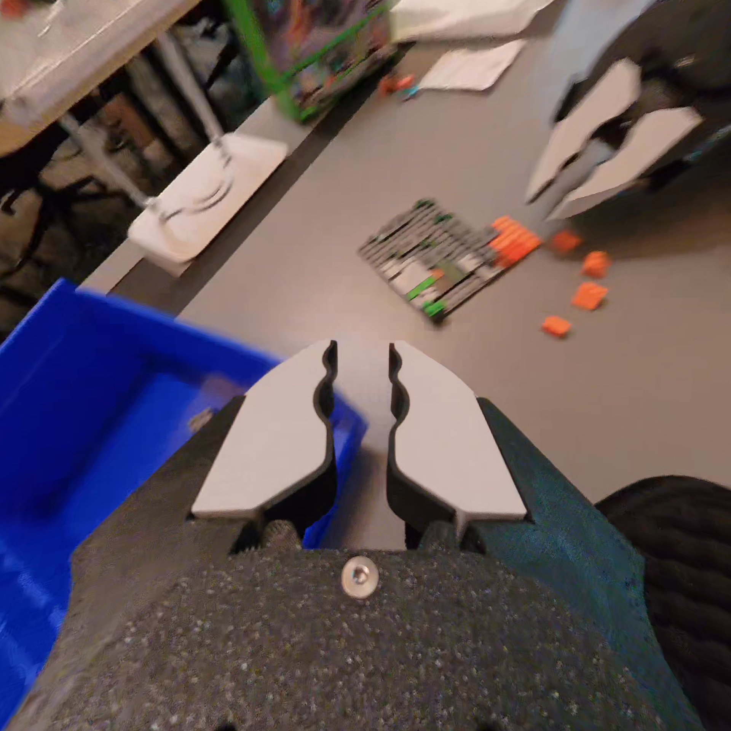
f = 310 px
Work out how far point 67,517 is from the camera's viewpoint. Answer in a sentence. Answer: Along the camera's viewing axis, point 67,517 is 0.292 m out.
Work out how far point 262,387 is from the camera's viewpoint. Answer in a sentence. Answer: Along the camera's viewing axis, point 262,387 is 0.097 m out.
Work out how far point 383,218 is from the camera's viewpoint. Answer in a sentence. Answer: Along the camera's viewing axis, point 383,218 is 0.347 m out.
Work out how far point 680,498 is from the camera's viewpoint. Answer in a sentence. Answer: Along the camera's viewing axis, point 680,498 is 0.179 m out.
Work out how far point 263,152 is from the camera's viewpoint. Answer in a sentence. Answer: Along the camera's viewing axis, point 263,152 is 0.452 m out.
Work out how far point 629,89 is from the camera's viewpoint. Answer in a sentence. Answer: Along the camera's viewing axis, point 629,89 is 0.210 m out.
